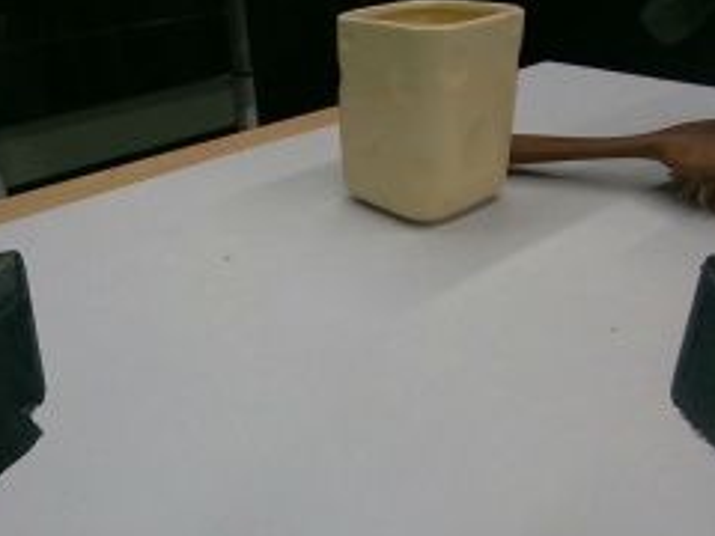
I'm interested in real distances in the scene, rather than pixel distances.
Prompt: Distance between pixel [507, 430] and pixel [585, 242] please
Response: 16.3 cm.

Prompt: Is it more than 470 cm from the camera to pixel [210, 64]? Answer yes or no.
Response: No.

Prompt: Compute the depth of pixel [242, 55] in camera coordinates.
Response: 187.3 cm.

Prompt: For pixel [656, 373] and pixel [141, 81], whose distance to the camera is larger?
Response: Pixel [141, 81].

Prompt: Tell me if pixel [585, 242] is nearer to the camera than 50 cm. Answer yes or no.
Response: Yes.

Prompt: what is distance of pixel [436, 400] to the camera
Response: 25.1 cm.

